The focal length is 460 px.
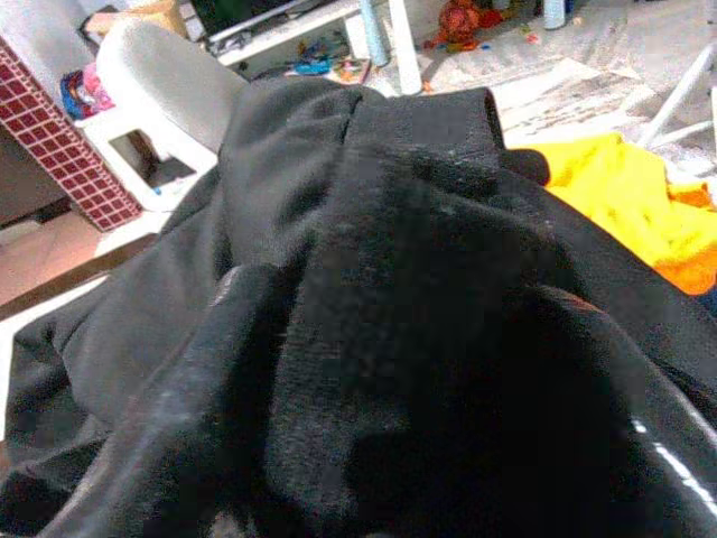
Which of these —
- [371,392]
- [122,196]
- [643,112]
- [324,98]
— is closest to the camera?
[371,392]

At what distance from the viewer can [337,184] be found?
0.215 feet

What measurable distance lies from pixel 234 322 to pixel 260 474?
0.071ft

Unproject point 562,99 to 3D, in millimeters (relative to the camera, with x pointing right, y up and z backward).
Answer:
(611, 519, -1387)

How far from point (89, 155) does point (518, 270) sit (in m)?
1.806

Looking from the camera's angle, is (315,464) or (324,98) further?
(324,98)

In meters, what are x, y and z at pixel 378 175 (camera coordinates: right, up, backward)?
(0.002, 0.013, -0.062)

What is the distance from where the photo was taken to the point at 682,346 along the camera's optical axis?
10.1cm

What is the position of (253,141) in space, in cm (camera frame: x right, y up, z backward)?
(-3.2, 3.7, -13.2)

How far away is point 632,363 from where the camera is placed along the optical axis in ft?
0.212

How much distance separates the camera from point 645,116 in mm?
1213

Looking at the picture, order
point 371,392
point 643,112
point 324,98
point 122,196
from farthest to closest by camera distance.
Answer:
point 122,196
point 643,112
point 324,98
point 371,392

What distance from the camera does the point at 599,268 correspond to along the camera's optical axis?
0.117m

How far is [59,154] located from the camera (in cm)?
152.6

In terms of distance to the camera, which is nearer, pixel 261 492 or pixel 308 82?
pixel 261 492

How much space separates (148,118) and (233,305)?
39.7 centimetres

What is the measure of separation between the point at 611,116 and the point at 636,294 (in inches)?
54.02

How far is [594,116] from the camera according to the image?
4.199 feet

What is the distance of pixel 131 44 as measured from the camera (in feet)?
1.659

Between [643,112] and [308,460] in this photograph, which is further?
[643,112]

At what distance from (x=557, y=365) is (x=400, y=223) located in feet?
0.113

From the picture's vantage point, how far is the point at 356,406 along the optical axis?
2.39 inches
